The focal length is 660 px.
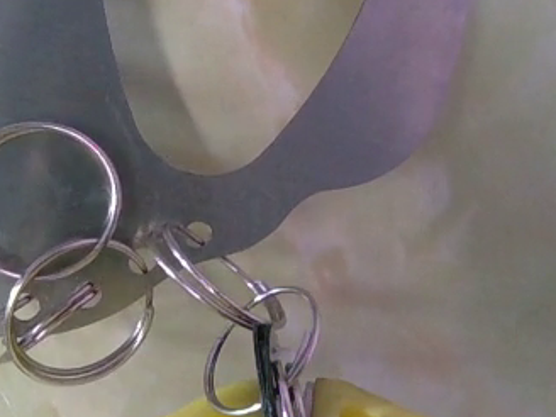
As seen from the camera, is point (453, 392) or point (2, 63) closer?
point (2, 63)

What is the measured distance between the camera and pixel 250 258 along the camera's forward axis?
0.434 feet

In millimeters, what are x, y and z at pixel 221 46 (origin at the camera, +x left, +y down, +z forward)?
(11, -31, 125)

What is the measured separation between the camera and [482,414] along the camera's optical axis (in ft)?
0.503

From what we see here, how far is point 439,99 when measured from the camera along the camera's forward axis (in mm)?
140

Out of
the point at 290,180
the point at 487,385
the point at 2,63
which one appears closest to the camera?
the point at 2,63

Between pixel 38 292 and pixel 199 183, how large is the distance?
0.035 meters

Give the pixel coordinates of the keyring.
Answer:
(207,280)

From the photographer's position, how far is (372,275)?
14.1 cm

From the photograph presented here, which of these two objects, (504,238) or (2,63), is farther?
(504,238)

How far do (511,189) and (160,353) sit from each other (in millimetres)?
83

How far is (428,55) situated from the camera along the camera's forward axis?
137 millimetres

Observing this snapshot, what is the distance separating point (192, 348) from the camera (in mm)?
131

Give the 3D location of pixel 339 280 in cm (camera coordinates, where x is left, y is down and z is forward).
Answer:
(-1.3, 1.5, 13.9)

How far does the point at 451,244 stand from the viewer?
0.145m

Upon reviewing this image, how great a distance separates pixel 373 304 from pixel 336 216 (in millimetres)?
21

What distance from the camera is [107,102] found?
11.9 cm
